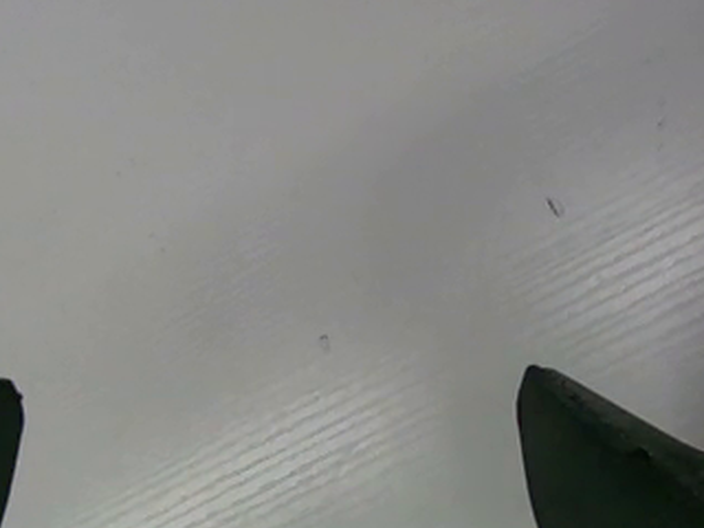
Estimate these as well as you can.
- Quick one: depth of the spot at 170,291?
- In camera coordinates, the spot at 170,291 has a depth of 33.0 cm.
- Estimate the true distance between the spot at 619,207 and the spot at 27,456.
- Taking depth into account, the spot at 619,207 and the spot at 27,456 are 24.0 cm apart.
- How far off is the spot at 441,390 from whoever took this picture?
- The depth of the spot at 441,390 is 29.4 cm.
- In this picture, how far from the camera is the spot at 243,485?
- From the viewpoint of this photo, the spot at 243,485 is 30.9 cm away.
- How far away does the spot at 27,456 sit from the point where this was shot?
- The z-distance from the camera to the spot at 27,456 is 33.7 cm.
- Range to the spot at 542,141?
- Along the camera's viewing axis, the spot at 542,141 is 29.7 cm out.
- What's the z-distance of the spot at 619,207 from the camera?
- The scene depth at the spot at 619,207 is 28.7 cm.
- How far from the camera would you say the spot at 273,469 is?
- The depth of the spot at 273,469 is 30.7 cm.
